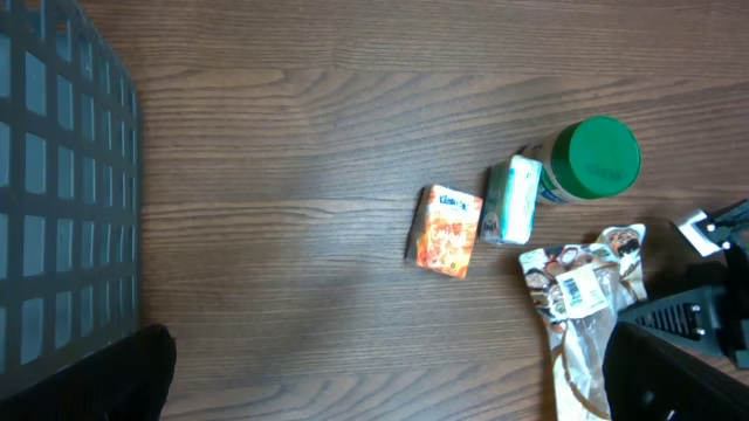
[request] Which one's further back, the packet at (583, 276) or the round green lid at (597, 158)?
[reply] The packet, it's more distant.
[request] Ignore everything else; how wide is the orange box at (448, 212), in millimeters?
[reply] 55 millimeters or so.
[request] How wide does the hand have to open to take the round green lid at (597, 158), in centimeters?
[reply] Close to 7.1 centimeters.
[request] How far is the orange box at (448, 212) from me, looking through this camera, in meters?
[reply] Its depth is about 0.337 meters.
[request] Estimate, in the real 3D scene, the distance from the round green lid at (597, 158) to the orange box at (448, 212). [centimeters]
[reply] Roughly 12.5 centimeters.
